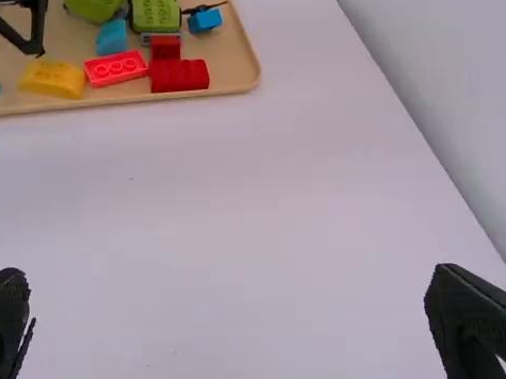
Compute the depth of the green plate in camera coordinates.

The distance between the lens and the green plate is 51.2 centimetres.

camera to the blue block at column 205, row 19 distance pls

The camera sees the blue block at column 205, row 19 at a depth of 50.2 centimetres.

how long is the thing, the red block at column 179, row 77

Physically, the red block at column 179, row 77 is about 6.3 centimetres in length.

